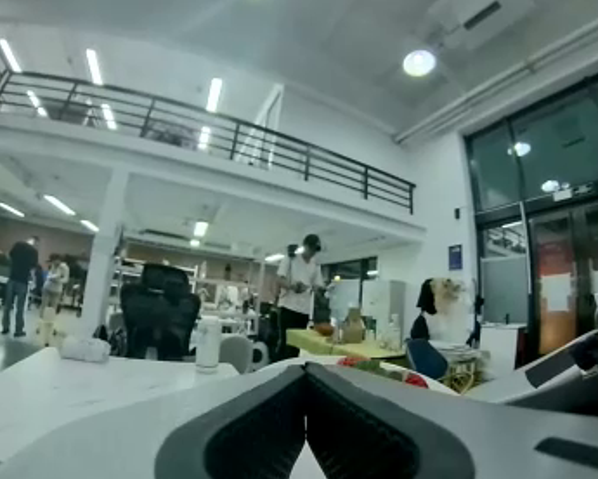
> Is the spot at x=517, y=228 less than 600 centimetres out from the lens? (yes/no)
yes
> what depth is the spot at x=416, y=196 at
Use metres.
about 5.629 metres
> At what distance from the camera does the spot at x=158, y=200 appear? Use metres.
about 4.014 metres
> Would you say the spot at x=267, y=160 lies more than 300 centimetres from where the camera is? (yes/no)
yes
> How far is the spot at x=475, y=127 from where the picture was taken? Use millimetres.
about 4628 millimetres
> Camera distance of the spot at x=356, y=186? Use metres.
about 4.995 metres
